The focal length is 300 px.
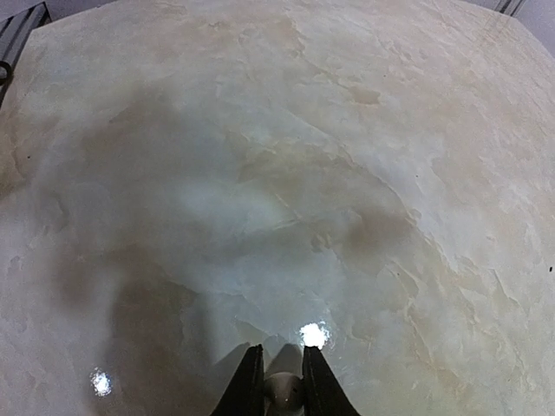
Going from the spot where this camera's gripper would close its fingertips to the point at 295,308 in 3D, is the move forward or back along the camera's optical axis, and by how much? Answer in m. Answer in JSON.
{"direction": "forward", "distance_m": 0.017}

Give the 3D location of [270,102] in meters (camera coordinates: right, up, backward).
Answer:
(-0.004, 0.056, -0.153)

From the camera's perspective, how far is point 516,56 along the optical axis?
9.79 inches

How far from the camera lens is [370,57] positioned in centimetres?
18.4

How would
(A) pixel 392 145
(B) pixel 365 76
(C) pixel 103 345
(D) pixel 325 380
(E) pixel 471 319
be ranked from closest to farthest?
1. (D) pixel 325 380
2. (C) pixel 103 345
3. (E) pixel 471 319
4. (A) pixel 392 145
5. (B) pixel 365 76

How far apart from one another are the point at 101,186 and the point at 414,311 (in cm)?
15.2

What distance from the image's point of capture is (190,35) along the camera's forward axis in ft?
0.566

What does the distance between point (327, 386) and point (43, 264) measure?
0.409ft

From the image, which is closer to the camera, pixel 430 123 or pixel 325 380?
pixel 325 380

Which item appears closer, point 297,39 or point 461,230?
point 461,230

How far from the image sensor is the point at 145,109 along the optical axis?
142mm

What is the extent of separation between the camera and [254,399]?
0.069 m

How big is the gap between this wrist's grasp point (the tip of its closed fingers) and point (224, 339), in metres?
0.024

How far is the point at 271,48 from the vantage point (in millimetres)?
173

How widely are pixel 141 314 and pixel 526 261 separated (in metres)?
0.204

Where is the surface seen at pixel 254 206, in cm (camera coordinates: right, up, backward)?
(-1.0, 0.0, -12.6)

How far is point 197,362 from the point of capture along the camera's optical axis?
97 mm

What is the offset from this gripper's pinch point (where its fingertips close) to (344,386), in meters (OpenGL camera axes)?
(0.025, -0.018, -0.006)

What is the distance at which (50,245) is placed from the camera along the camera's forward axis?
0.347ft

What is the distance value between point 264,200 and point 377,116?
8.5cm

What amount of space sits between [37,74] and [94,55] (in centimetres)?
4.8

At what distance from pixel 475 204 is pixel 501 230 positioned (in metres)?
0.024

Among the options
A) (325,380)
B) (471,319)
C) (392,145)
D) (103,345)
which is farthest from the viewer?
(392,145)

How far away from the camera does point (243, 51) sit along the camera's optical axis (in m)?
0.169

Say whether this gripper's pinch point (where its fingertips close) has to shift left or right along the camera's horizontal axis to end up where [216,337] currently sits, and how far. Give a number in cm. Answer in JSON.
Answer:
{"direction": "left", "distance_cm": 2.5}

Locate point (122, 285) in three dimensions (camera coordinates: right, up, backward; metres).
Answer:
(-0.063, -0.032, -0.105)

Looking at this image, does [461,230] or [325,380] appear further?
[461,230]
